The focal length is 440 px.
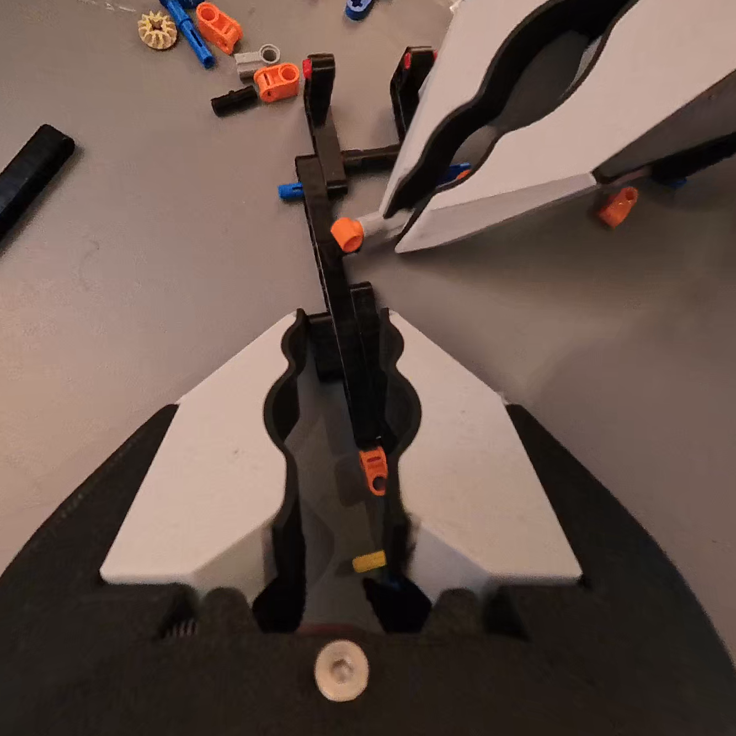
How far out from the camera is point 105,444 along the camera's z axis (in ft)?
0.442

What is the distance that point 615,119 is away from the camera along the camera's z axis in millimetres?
105

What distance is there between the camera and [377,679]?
4.9cm

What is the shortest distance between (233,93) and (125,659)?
164 millimetres

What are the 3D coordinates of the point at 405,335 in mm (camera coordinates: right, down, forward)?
(9, -9, 118)

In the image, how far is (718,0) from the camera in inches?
3.62

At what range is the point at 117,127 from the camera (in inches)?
5.71

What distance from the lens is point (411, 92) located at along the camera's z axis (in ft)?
0.531

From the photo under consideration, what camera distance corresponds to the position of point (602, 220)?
186 millimetres

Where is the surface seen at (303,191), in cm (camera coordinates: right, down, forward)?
(-2.3, -6.1, 15.1)

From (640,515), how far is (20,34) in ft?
0.912

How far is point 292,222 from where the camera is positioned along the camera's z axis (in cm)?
15.6

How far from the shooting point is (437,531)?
2.72 inches

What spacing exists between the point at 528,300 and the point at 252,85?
130 mm

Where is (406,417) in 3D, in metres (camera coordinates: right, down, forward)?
(0.008, 0.011, 0.101)

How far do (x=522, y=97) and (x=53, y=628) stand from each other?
0.583 feet
